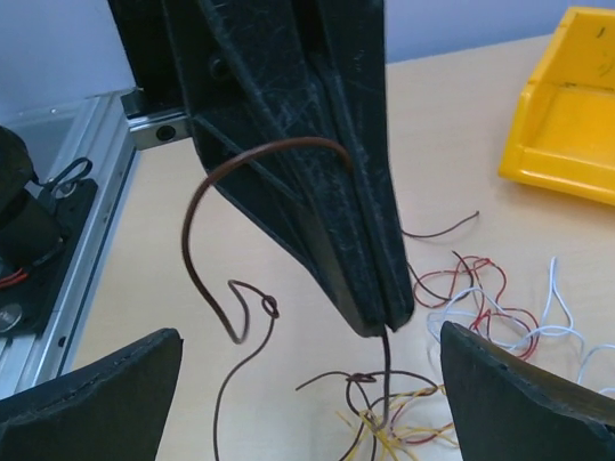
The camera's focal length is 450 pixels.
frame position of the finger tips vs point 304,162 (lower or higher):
Lower.
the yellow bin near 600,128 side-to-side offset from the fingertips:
Right by 26.3 centimeters.
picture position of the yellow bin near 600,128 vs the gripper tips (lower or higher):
Higher.
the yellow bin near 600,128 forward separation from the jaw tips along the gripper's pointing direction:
29.0 centimeters.
